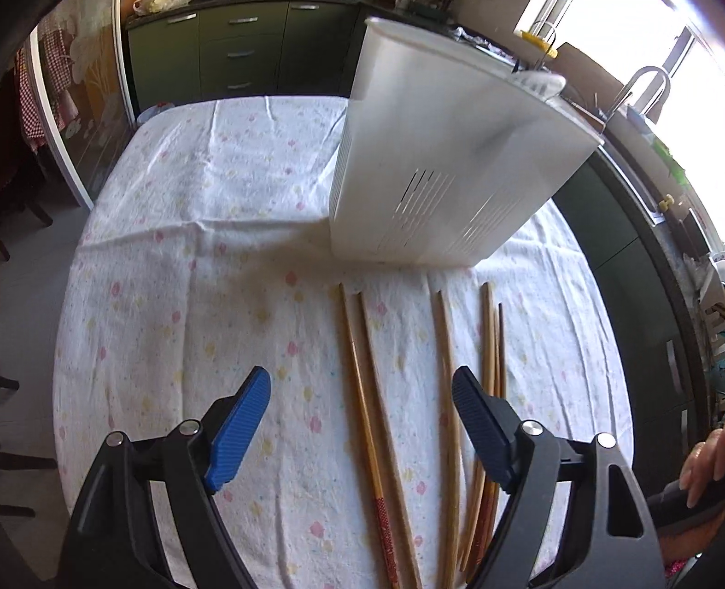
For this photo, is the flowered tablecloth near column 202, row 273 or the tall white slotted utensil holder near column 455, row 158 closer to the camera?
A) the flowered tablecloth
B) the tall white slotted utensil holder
B)

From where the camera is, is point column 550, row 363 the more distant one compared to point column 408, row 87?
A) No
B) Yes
B)

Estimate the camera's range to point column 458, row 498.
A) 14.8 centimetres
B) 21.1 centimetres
A)

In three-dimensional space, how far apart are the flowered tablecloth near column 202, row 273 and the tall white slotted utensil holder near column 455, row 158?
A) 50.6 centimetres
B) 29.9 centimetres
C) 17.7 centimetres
C)

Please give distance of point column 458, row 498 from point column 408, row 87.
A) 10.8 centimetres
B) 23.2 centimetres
B)

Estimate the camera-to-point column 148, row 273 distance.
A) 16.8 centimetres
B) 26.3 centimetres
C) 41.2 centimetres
A)

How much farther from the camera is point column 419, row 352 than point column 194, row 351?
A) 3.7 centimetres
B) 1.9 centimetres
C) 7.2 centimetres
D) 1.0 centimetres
A)

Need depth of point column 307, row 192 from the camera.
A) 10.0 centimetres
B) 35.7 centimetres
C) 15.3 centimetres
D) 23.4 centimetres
D)

